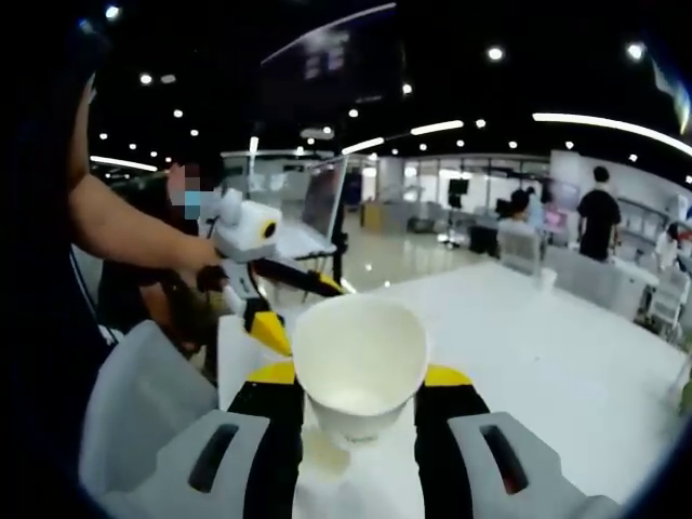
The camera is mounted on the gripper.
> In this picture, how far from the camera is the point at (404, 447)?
It's roughly 22.3 cm from the lens.
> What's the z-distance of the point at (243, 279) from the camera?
It's roughly 22.6 cm from the lens.
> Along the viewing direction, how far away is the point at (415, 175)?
About 597.5 cm from the camera.
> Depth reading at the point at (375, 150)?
586.2 cm from the camera.
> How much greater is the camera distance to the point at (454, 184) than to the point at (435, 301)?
405.3 cm more distance.
